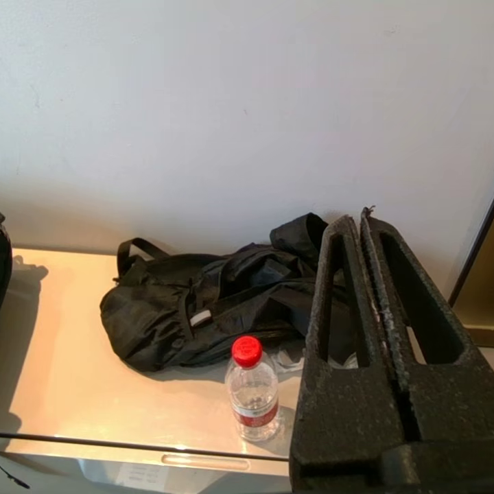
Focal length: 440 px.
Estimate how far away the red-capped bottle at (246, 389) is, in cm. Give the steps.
Real span ≈ 5.7 cm
Endpoints: (229, 394), (277, 382)
Span in the image = sqrt((277 - 229)^2 + (394 - 382)^2) = 49 px
Distance from the camera = focal length * real span / span in the image = 440 * 5.7 / 49 = 51.2 cm
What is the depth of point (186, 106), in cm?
60.9
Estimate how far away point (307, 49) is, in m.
0.536
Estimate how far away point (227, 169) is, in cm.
68.5
